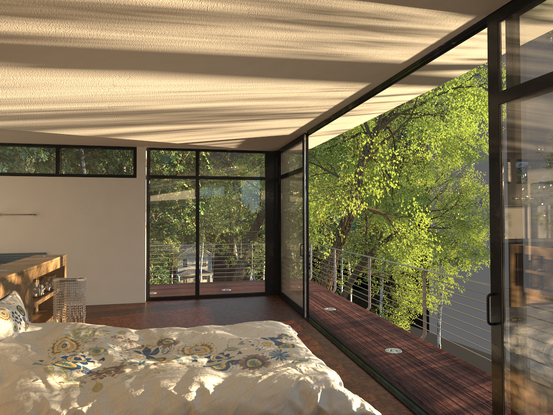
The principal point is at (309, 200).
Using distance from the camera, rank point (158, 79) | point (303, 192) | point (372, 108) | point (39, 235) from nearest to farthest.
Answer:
point (158, 79), point (372, 108), point (303, 192), point (39, 235)

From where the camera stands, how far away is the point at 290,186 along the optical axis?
24.0 feet

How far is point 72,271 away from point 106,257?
52cm

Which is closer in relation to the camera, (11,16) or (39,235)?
(11,16)

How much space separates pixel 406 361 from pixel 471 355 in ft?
127

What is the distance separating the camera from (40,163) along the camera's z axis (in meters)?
7.32

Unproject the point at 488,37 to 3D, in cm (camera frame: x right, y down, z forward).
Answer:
(96, -88, 257)

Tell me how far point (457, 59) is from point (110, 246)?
603 cm

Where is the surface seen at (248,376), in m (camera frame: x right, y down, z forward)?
(-0.31, 0.89, 2.40)

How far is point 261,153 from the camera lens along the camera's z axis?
8.23 meters

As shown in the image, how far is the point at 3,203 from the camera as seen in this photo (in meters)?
7.10

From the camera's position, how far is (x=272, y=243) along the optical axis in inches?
324

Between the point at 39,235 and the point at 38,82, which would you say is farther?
the point at 39,235

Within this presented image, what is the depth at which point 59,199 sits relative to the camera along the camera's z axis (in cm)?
730

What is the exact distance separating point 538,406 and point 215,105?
9.65 feet

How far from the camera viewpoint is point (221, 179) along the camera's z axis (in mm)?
8036

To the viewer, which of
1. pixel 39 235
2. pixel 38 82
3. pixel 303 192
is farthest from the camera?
pixel 39 235

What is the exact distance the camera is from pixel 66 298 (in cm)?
408

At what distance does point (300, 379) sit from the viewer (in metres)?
2.32

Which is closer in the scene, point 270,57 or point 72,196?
point 270,57

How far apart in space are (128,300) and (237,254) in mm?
1847

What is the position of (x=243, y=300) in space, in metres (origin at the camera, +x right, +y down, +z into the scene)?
(-1.09, 1.62, 7.77)

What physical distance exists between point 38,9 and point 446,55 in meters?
2.55
